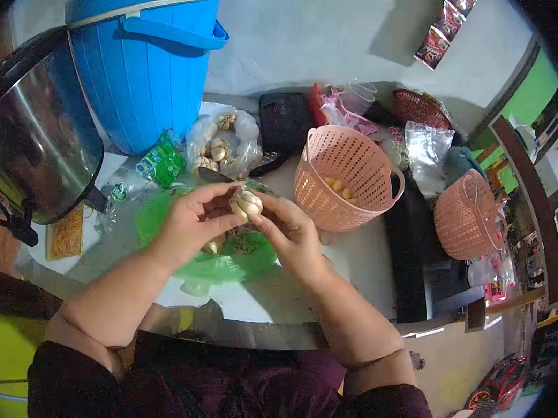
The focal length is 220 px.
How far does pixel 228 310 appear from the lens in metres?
0.29

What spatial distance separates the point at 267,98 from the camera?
0.47m

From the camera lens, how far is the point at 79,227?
0.838ft

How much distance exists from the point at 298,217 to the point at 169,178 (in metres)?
0.25

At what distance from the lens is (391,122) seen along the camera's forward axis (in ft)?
1.44

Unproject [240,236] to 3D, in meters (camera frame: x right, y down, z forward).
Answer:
(-0.062, 0.044, 0.340)

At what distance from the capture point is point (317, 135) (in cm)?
37.6

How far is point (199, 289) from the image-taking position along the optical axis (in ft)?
0.98

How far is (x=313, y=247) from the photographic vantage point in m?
0.27

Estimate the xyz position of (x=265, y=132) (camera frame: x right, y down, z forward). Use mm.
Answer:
(-28, -171, 461)

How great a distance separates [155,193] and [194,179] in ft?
0.27

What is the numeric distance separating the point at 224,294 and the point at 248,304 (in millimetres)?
39

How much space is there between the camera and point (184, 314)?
278mm

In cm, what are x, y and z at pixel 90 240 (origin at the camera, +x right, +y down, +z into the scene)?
(-34.1, 5.3, 27.3)

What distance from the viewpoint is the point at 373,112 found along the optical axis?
0.44 m
